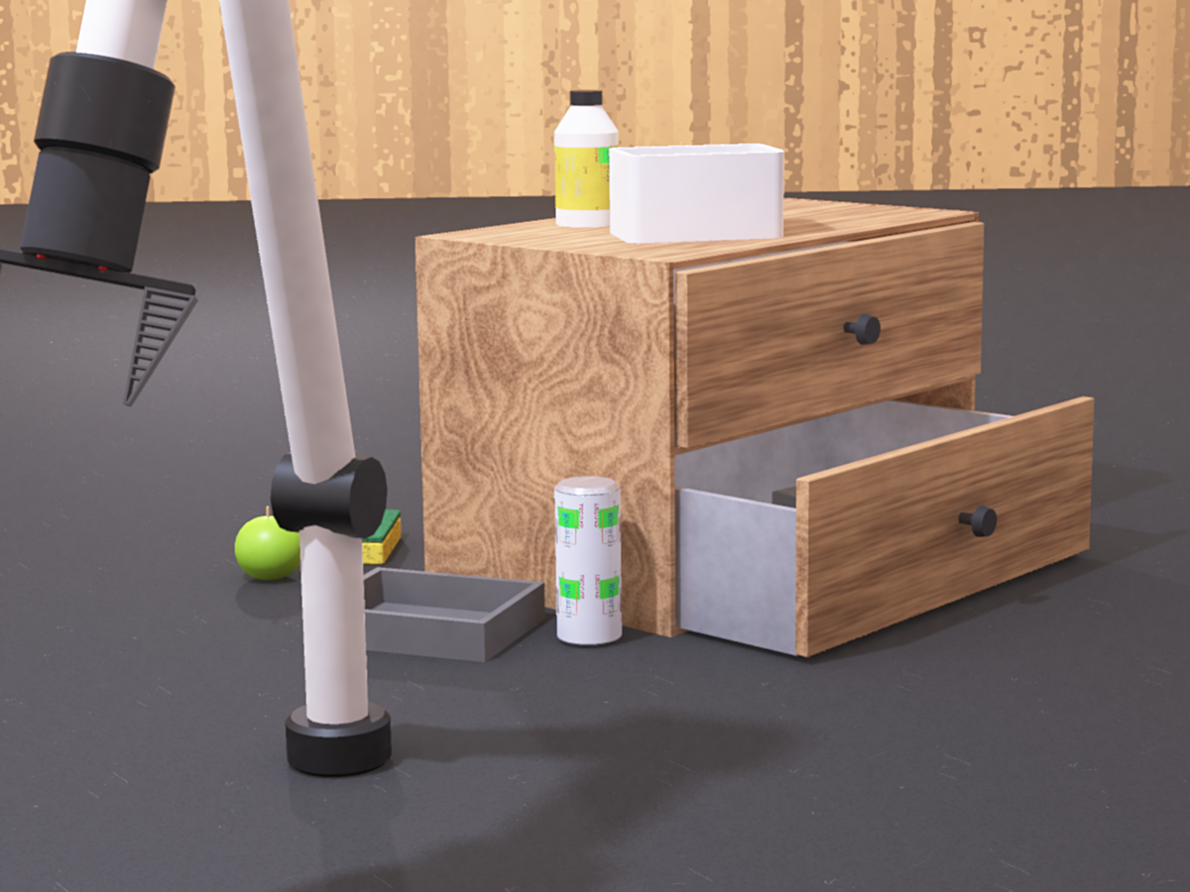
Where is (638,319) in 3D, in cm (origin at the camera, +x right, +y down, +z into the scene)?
(3.5, -10.3, 185.7)

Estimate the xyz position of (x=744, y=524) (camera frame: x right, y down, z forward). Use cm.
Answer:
(12.0, 6.3, 183.1)

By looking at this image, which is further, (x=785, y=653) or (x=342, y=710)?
(x=785, y=653)

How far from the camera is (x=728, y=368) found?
1.882 m

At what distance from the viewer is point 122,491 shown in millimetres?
2444

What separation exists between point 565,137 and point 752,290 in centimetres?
28.2

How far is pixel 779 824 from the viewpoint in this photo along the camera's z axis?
1479 mm

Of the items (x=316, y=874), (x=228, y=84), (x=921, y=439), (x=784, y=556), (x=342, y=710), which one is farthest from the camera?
(x=228, y=84)

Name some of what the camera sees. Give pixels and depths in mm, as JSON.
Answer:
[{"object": "can", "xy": [588, 561], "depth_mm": 1844}, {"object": "bottle", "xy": [584, 162], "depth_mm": 2068}]

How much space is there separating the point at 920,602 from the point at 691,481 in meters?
0.306

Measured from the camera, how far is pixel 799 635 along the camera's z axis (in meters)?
1.809

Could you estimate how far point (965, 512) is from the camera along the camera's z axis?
1946 millimetres

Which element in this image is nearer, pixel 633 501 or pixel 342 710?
pixel 342 710

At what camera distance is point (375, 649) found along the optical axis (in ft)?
6.112

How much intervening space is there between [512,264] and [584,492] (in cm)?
23.0

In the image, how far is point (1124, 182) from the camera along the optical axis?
5503mm

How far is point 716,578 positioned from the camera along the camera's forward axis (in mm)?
1860

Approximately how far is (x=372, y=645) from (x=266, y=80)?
58.5cm
